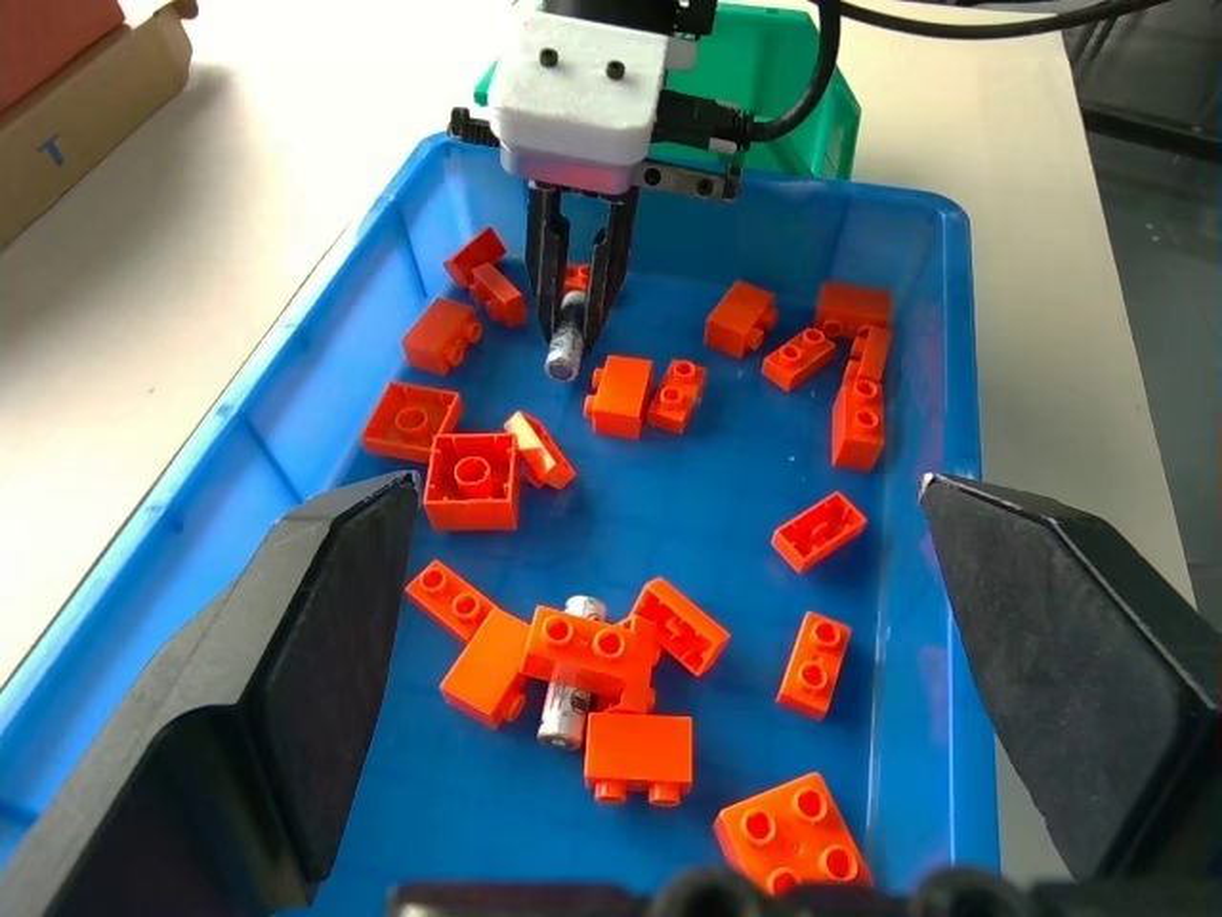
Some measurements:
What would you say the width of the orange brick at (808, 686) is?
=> approximately 0.015m
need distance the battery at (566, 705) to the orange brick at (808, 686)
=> approximately 0.070m
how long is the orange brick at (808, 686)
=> approximately 0.029m
